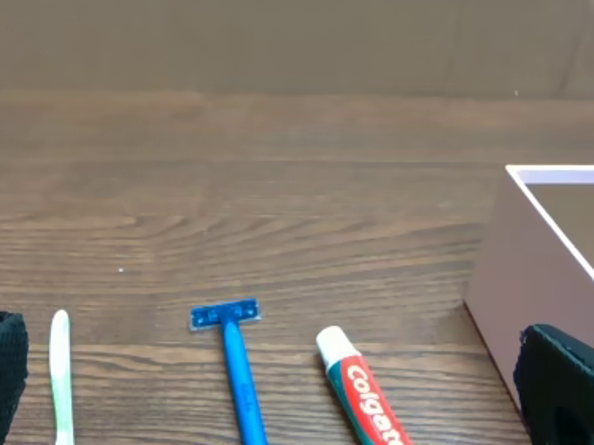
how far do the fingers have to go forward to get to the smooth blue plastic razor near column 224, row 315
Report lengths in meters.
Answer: Approximately 0.160 meters
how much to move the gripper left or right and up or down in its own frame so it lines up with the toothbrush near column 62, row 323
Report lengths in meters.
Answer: Left by 0.121 meters / down by 0.146 meters
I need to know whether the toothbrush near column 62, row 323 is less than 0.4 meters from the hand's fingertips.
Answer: Yep
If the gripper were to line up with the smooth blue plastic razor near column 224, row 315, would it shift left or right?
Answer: Left
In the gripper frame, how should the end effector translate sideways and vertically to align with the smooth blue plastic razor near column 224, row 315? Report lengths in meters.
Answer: Left by 0.026 meters / down by 0.142 meters
